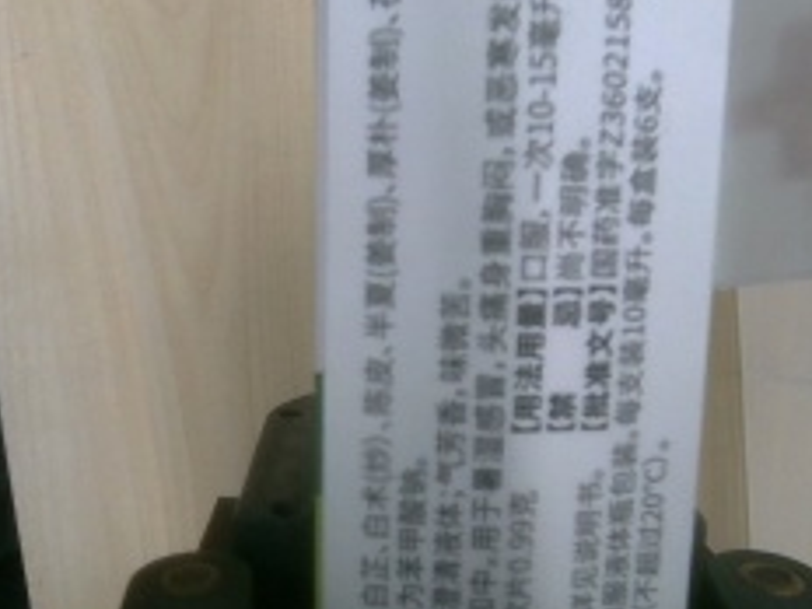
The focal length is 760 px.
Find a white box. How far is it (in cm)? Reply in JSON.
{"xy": [523, 386], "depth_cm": 6.2}
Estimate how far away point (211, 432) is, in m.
0.23
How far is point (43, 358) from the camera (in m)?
0.22
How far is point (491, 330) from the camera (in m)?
0.06
